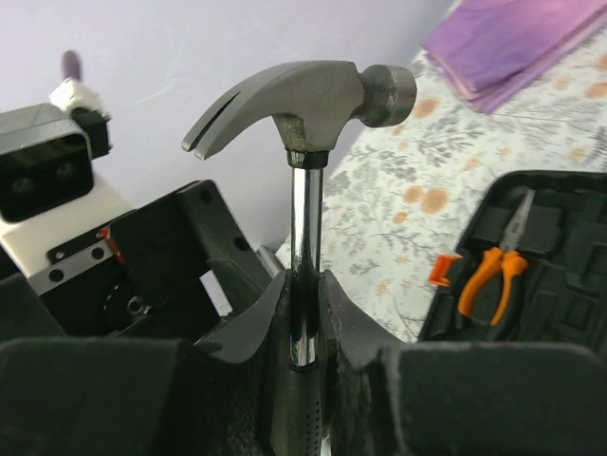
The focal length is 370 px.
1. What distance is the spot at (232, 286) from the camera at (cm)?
Roughly 20.3 cm from the viewpoint.
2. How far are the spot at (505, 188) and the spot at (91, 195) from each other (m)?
Best guess: 0.394 m.
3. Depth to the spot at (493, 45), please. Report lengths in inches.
About 20.1 in.
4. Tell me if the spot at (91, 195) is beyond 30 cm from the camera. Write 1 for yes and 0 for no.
0
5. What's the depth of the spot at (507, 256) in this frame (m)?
About 0.366 m.
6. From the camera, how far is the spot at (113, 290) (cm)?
It's 18.8 cm away.
